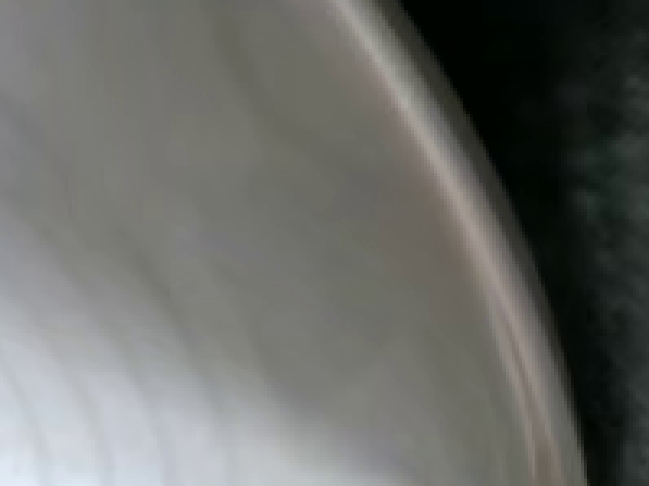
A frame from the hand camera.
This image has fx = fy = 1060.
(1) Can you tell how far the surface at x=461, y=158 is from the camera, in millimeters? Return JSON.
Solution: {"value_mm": 86}
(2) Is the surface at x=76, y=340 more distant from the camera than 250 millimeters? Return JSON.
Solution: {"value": false}
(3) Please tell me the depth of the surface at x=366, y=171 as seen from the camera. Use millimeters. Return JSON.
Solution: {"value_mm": 89}
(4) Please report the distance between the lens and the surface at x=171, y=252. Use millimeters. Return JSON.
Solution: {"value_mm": 100}
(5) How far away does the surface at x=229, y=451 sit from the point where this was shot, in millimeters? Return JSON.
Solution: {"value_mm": 109}
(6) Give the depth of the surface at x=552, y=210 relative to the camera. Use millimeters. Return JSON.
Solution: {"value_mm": 87}
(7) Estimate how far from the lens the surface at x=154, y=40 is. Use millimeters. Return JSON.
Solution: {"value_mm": 91}
